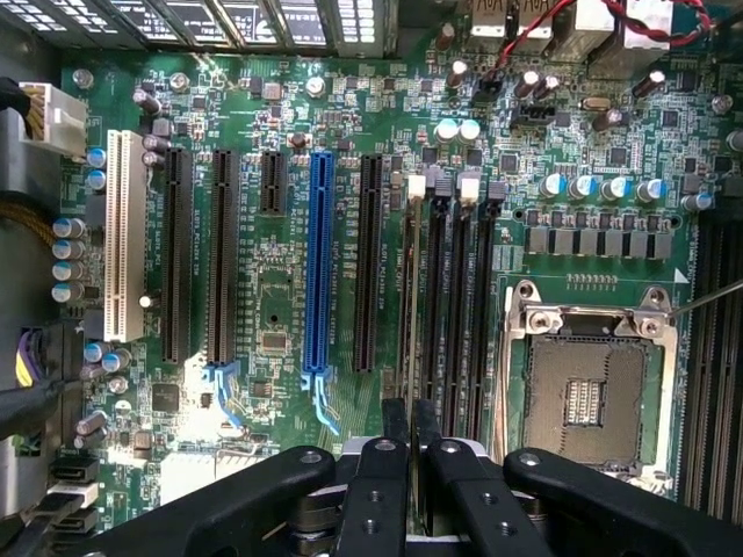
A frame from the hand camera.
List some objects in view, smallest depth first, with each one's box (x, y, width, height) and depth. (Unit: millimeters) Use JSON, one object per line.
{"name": "white plastic power connector", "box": [19, 82, 69, 76], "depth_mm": 176}
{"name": "green computer motherboard", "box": [63, 35, 677, 493], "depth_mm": 190}

